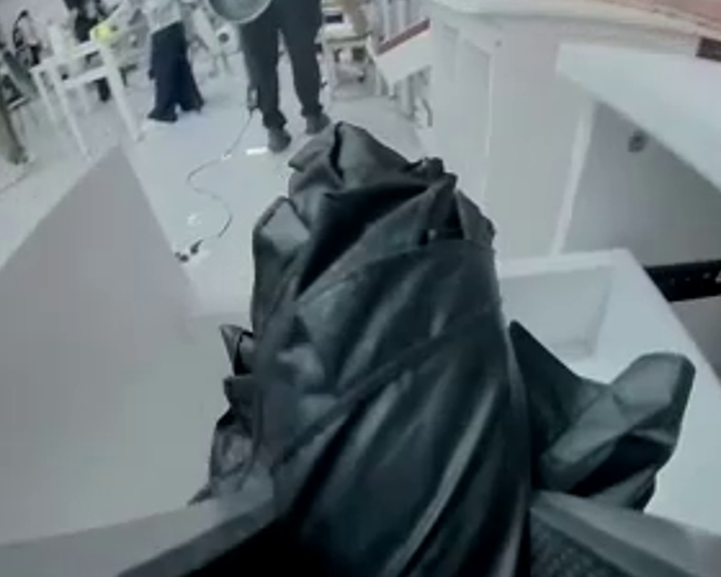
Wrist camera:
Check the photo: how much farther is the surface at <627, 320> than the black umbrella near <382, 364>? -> 12.0 centimeters
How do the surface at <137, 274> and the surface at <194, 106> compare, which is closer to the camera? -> The surface at <137, 274>
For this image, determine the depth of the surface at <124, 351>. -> 19.0 centimeters
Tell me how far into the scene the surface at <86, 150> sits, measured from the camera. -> 270.2 centimeters
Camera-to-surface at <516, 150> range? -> 75.2 centimeters
